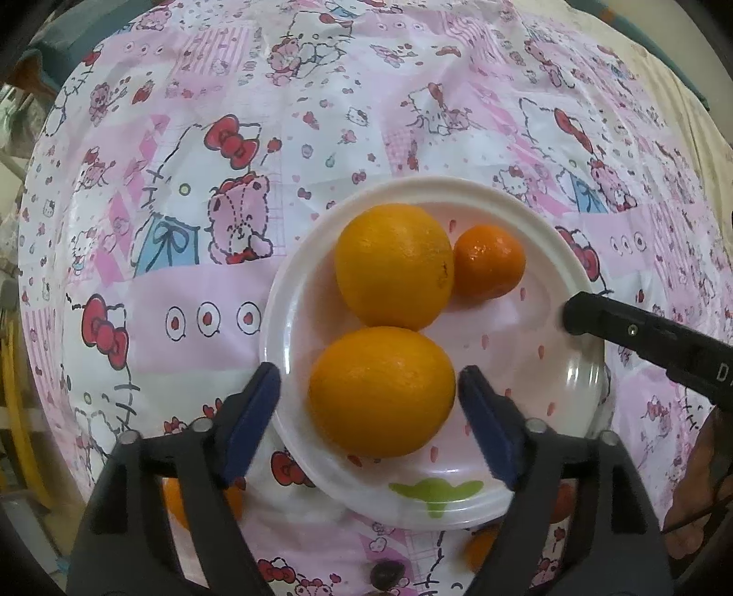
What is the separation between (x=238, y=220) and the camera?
0.152 metres

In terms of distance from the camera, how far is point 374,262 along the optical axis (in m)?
0.113

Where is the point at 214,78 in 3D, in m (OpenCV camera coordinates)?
(-0.154, -0.216, 0.188)

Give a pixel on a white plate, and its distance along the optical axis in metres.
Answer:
(412, 187), 0.156 metres

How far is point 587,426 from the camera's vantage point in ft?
0.380

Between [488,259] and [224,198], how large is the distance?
0.523 feet

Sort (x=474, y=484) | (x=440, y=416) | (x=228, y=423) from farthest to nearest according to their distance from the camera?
(x=474, y=484)
(x=440, y=416)
(x=228, y=423)

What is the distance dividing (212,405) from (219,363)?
0.079 ft

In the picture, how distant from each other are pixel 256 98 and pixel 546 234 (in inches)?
9.70

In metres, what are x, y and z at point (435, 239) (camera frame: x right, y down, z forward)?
(0.030, -0.024, 0.120)

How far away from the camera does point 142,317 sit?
4.99 inches

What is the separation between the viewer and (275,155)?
162mm

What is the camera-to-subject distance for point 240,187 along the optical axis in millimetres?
156

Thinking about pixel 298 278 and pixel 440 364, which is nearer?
pixel 440 364

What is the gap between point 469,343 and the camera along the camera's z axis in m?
0.156

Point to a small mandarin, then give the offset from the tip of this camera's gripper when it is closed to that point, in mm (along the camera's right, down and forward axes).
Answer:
(489, 262), offset (63, -51, 6)

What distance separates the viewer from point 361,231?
11.7cm

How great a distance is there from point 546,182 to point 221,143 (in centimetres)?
25.0

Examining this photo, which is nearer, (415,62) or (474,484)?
(474,484)
